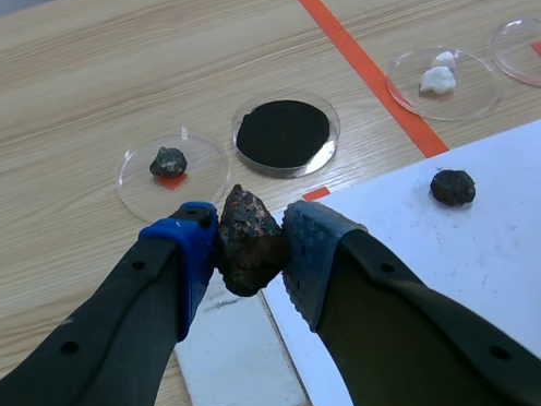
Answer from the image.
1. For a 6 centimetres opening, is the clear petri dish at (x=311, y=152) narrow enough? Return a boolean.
False
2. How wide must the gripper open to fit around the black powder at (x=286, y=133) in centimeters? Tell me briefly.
Best guess: 7.5 centimetres.
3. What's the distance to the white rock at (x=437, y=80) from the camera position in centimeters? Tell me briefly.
About 35.5 centimetres from the camera.
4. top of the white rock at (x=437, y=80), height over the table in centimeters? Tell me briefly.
Its top is 1.5 centimetres up.
